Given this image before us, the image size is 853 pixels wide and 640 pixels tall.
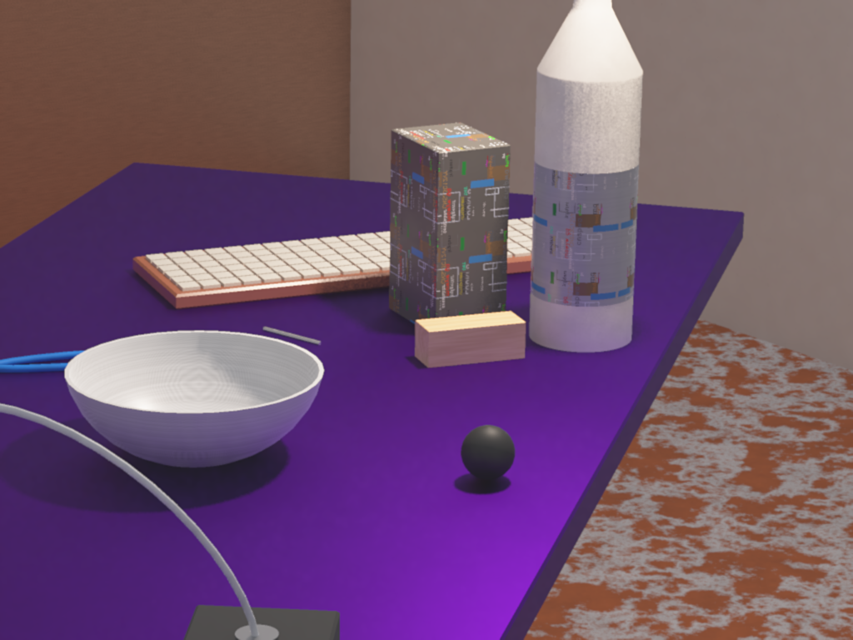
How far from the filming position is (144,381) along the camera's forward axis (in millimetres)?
2004

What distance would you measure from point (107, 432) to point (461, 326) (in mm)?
376

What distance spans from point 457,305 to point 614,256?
0.478 feet

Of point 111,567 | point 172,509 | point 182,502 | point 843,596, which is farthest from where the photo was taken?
point 843,596

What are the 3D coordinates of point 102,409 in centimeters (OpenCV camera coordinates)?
(-23.3, 6.4, 186.6)

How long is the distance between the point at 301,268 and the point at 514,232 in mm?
240

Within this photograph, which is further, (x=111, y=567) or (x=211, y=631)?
(x=111, y=567)

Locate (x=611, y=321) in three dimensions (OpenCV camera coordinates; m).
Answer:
(0.155, 0.001, 2.187)

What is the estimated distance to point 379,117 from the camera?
5931 millimetres

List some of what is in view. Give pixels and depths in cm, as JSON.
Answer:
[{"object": "bowl", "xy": [194, 387], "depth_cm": 201.4}, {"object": "block", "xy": [470, 339], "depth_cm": 214.6}]

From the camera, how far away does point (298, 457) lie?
6.350ft

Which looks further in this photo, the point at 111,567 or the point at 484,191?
the point at 484,191

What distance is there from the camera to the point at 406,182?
223.3 cm

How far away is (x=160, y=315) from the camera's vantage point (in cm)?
226.7

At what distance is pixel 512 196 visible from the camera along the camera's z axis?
2.68 m

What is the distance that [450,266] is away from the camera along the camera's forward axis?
2206 millimetres

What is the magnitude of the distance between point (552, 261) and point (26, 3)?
3.41 metres

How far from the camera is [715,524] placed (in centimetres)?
416.1
